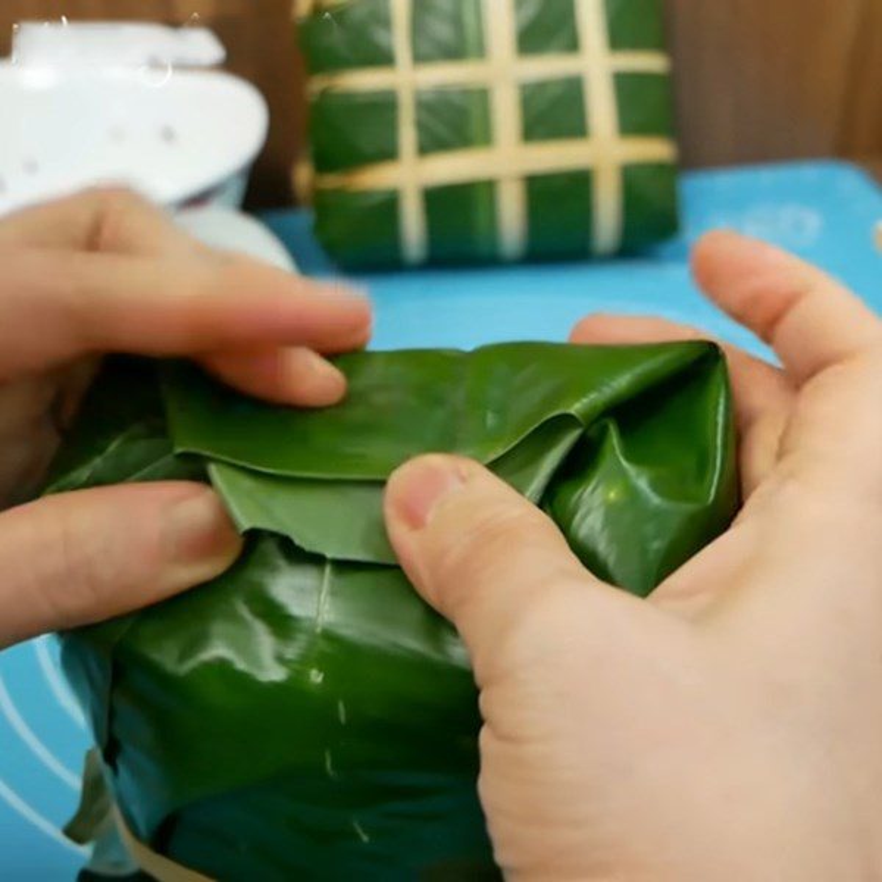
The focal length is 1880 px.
| the banana leaf wrapped parcel @ (331, 607) distance from lens | 0.39 m |
| the surface at (209, 537) distance from lens | 0.40 m |
| the surface at (632, 518) range from camera | 0.39 m |
| distance from camera to the surface at (615, 363) | 0.42 m |
| the surface at (377, 478) z distance from camera | 0.40 m |
| d(the surface at (209, 537), the banana leaf wrapped parcel @ (331, 607)) | 0.03 m |
